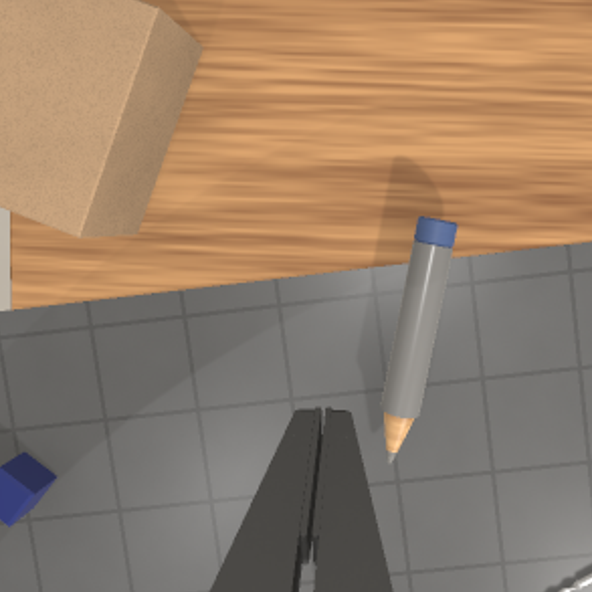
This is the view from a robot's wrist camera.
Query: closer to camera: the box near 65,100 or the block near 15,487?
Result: box
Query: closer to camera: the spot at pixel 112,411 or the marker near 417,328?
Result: marker near 417,328
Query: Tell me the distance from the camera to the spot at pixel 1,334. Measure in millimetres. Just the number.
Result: 300
